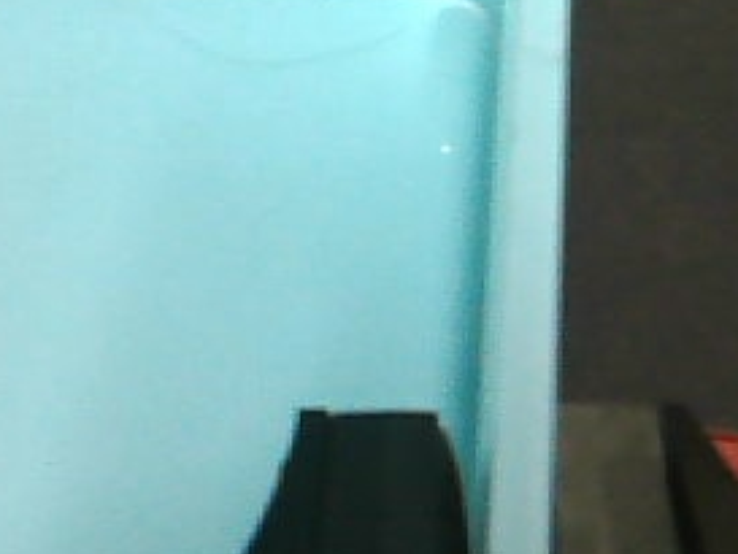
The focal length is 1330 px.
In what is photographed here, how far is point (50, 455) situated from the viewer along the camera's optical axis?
0.687 ft

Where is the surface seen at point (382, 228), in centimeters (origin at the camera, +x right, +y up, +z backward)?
(0.2, 0.8, -21.6)

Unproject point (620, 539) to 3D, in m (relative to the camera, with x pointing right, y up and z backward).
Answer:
(0.018, -0.018, -0.096)

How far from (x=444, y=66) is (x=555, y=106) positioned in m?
0.122

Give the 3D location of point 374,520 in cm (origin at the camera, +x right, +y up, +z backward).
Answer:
(0.1, -1.7, -9.7)

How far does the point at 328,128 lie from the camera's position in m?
0.223

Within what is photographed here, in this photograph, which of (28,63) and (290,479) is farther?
(28,63)

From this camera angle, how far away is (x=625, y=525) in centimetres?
9.7

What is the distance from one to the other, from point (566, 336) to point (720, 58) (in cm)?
15.7

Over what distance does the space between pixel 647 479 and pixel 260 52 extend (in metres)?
0.146

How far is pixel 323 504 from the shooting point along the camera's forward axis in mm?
100

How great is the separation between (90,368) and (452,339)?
55 mm

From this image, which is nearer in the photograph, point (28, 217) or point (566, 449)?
point (566, 449)

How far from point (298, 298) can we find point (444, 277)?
23 mm

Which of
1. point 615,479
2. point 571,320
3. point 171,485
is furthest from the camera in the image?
point 571,320

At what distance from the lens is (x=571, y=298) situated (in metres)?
0.410

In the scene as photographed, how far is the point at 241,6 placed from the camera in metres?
0.235

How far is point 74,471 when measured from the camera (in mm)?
209

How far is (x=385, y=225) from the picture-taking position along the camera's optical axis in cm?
21.6

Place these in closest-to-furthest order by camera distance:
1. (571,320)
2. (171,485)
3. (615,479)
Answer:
(615,479) → (171,485) → (571,320)

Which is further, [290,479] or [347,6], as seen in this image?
[347,6]

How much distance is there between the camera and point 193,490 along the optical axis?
20.7 centimetres

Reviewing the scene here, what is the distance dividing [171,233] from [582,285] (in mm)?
225
